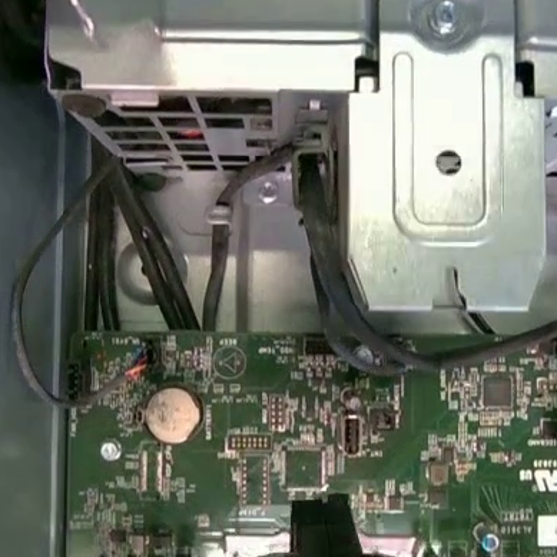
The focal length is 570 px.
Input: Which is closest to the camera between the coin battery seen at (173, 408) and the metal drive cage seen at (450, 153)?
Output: the metal drive cage
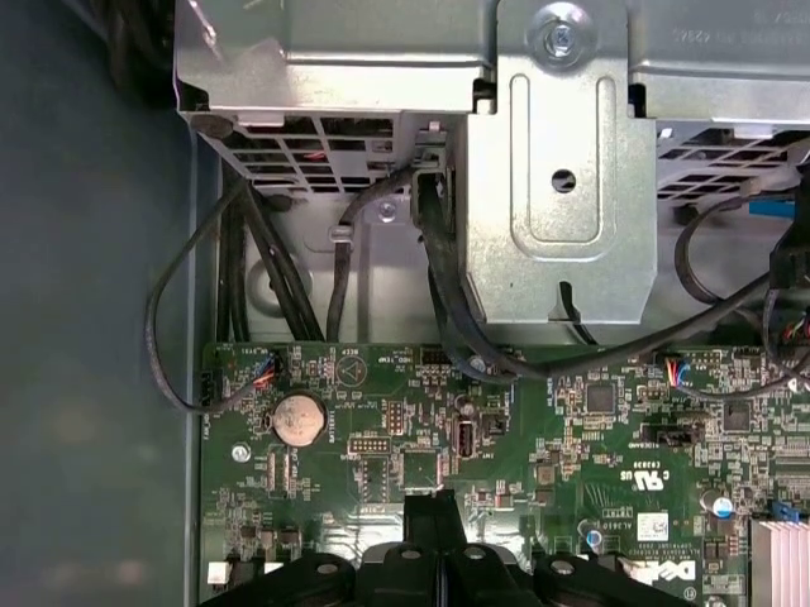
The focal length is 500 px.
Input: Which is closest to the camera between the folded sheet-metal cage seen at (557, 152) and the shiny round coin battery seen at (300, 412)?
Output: the folded sheet-metal cage
